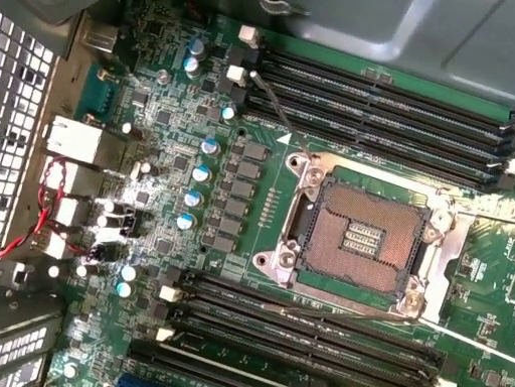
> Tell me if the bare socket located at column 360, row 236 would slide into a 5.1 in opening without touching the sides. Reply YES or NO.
YES
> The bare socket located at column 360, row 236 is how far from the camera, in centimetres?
roughly 21.3 cm
